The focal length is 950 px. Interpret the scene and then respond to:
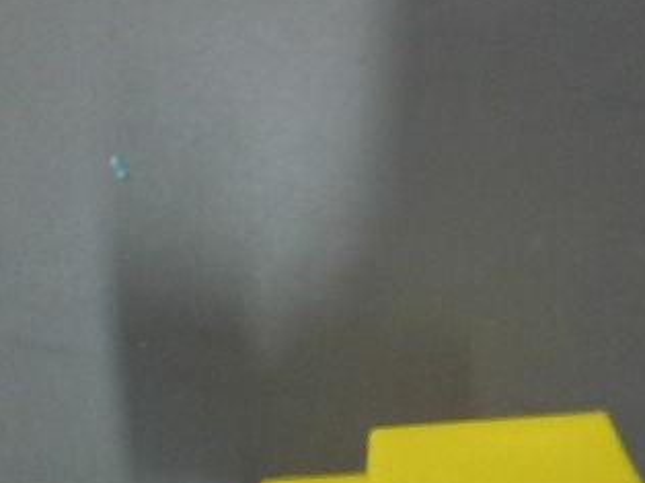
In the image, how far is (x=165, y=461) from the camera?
6.83 inches

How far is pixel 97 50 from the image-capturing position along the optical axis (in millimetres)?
160

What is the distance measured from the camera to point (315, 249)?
164 millimetres

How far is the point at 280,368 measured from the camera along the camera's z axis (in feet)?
0.554

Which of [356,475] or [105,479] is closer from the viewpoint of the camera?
[356,475]

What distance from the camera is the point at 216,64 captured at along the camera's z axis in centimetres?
15.9

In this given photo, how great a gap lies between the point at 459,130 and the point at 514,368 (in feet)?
0.142

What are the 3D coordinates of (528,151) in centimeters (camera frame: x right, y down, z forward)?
(3.5, -1.5, 15.9)

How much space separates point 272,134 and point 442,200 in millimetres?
31

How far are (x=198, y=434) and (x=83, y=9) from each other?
0.250 ft

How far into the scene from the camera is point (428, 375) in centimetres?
16.8

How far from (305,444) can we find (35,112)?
7.4 cm

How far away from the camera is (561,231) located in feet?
0.530

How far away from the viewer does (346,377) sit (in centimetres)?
16.9

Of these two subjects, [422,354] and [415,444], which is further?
[422,354]

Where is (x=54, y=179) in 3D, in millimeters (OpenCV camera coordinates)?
(-46, -11, 165)

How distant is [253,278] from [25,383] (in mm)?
45

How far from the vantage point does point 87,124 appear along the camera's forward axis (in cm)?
16.2

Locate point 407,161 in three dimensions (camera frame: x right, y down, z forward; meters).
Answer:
(0.014, -0.014, 0.160)
